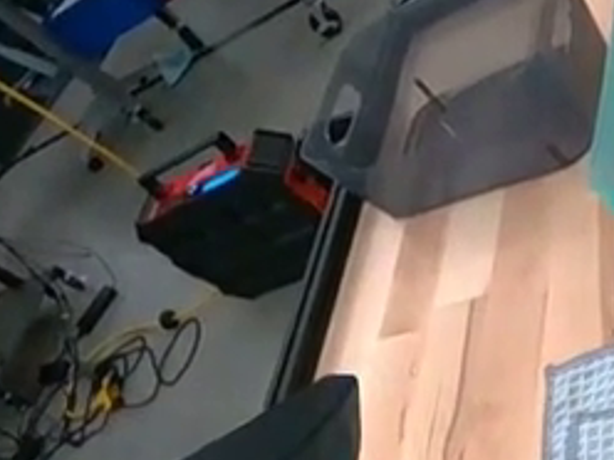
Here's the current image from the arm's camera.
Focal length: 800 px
I want to know how far point [340, 226] is from the camera. Use meters. 0.62 m
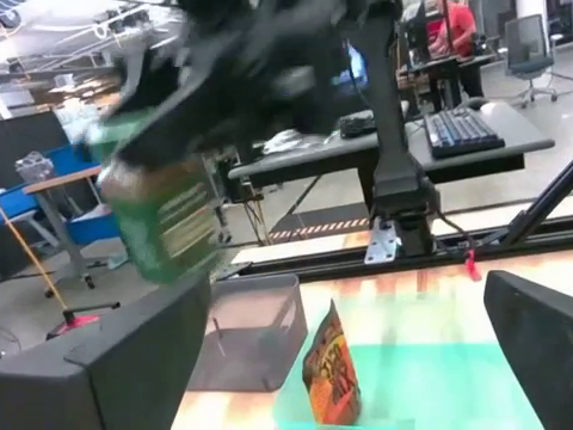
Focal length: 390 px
I want to know how far point [57, 318] is from the camera. Use meters. 3.13 m
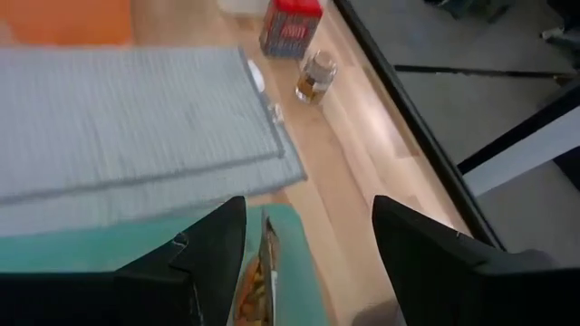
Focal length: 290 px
I want to know how far point [83, 140] is from the camera. Use meters. 0.28 m
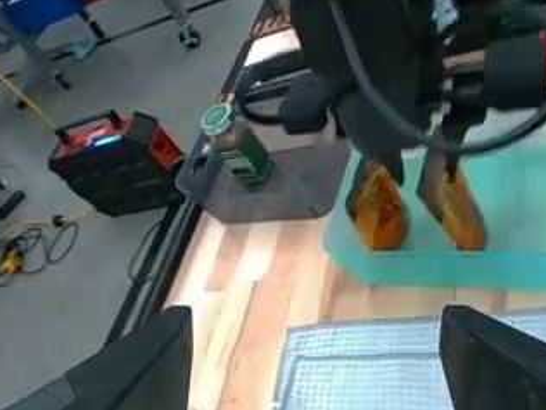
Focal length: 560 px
I want to know how far point [40, 208] is from the camera. Use meters. 2.96 m
